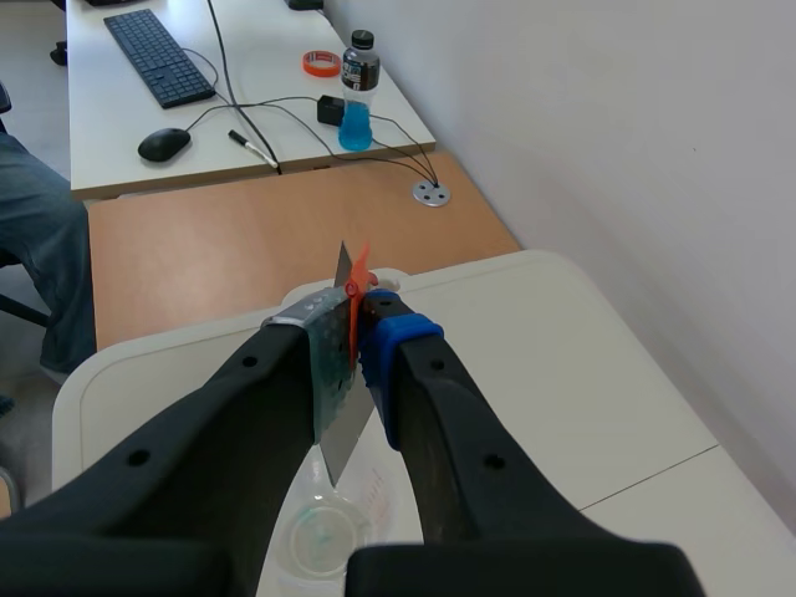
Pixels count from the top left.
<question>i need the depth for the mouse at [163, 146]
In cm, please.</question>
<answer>Its depth is about 87.9 centimeters.</answer>
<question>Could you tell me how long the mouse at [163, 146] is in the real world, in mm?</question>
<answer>Around 96 millimeters long.</answer>
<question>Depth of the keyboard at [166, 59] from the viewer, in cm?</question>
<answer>About 105.9 centimeters.</answer>
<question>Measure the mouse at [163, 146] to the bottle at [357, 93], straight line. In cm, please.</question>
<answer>Looks like 36.7 centimeters.</answer>
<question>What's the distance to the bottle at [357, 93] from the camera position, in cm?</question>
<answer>The camera is 90.2 centimeters from the bottle at [357, 93].</answer>
